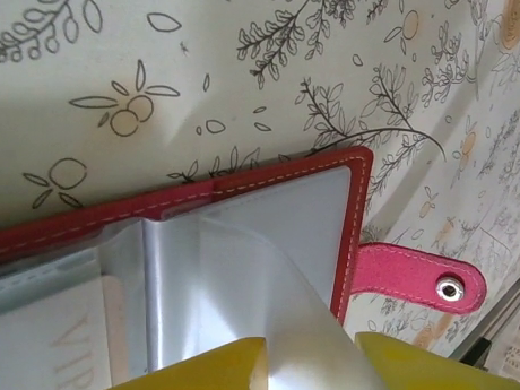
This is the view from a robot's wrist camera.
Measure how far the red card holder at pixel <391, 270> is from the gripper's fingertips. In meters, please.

0.075 meters from the fingertips.

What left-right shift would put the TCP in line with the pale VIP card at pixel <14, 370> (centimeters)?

About 4.7 centimeters left.

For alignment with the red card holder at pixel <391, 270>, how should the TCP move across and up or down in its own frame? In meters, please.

Move 0.030 meters right and 0.024 meters down.

